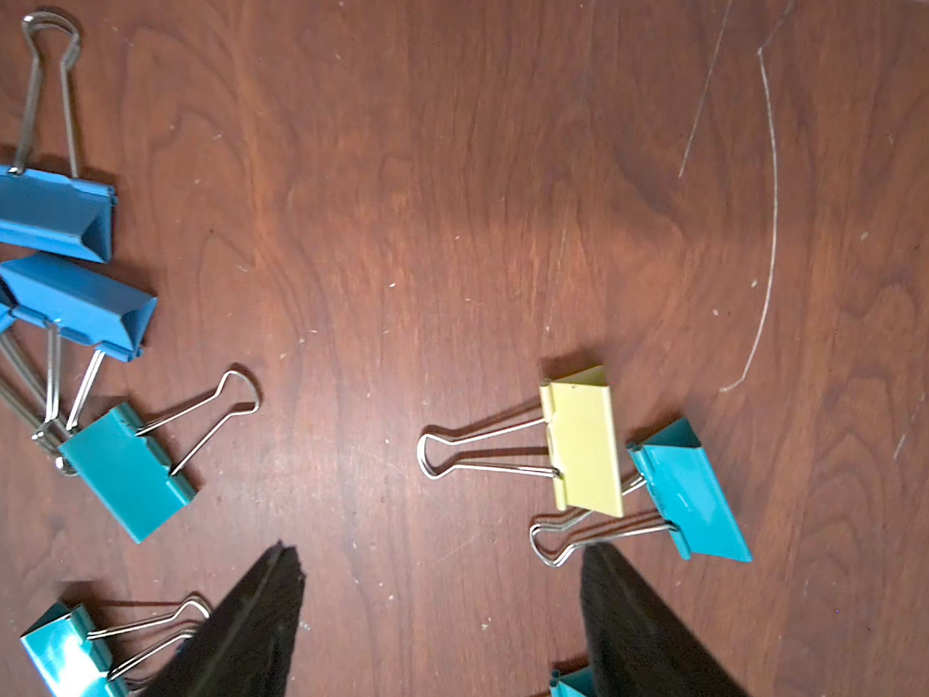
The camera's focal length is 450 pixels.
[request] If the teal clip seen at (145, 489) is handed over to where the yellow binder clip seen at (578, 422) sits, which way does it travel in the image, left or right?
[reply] right
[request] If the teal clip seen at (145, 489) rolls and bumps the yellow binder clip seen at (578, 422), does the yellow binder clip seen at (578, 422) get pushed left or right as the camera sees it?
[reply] right
